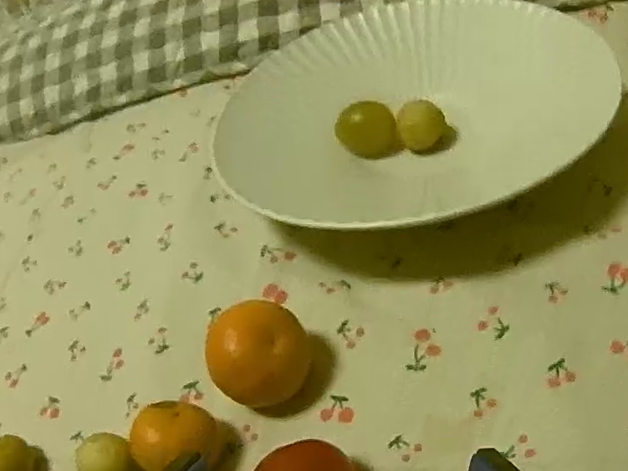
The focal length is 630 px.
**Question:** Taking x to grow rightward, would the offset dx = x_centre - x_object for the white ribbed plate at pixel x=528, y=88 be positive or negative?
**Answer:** Negative

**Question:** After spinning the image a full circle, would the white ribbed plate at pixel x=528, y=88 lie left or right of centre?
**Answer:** Right

